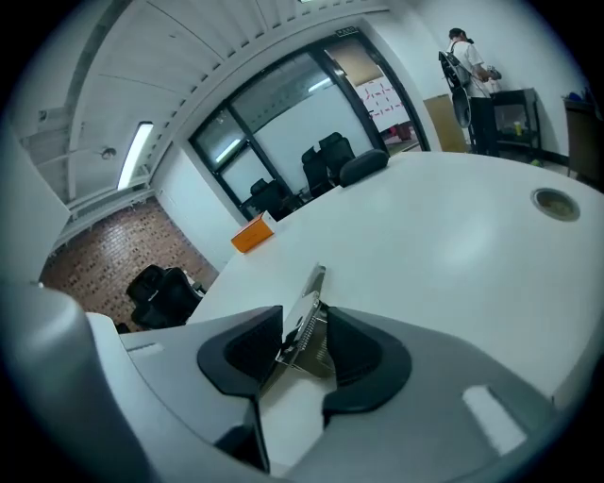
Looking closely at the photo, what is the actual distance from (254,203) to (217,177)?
879mm

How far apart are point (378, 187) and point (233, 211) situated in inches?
95.35

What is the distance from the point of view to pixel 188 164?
1797 mm

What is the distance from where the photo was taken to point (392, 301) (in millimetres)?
105

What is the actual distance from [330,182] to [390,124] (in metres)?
1.448

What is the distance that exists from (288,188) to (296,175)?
0.793ft

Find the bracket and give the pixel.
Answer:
[309,300]

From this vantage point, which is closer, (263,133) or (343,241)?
(343,241)

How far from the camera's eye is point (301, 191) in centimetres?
229.2

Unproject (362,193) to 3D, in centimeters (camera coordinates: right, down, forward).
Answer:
(13.9, -10.5, 31.4)

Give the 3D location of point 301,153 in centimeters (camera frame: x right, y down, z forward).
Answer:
(-3.7, -131.1, 200.8)

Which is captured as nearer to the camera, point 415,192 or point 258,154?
point 415,192

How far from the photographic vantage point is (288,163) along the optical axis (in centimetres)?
208.8

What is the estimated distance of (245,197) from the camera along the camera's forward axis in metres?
2.375

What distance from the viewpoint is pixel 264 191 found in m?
2.079

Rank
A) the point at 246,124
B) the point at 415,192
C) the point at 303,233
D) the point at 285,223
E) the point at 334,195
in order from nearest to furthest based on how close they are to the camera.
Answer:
the point at 415,192, the point at 303,233, the point at 334,195, the point at 285,223, the point at 246,124

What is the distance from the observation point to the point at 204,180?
192.7cm

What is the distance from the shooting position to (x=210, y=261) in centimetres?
268.0
